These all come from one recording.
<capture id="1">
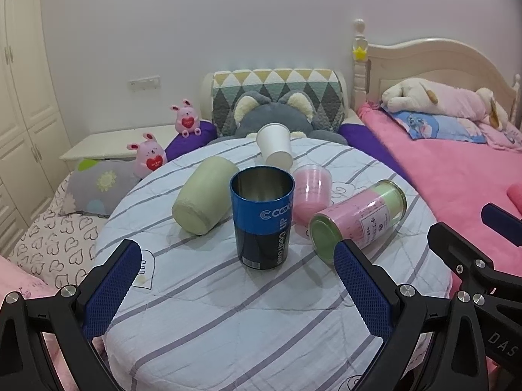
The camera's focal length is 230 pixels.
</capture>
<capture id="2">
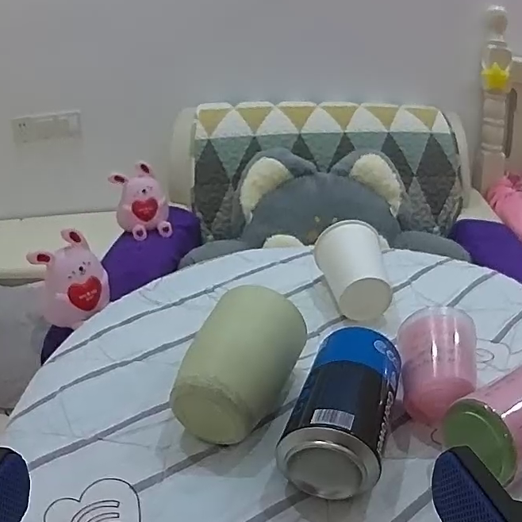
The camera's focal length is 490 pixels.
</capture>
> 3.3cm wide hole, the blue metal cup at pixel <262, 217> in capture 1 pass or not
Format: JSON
{"value": false}
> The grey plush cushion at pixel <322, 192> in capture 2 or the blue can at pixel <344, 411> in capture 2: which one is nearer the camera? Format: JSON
{"value": "blue can"}
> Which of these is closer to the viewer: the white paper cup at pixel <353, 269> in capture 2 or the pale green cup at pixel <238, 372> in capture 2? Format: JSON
{"value": "pale green cup"}
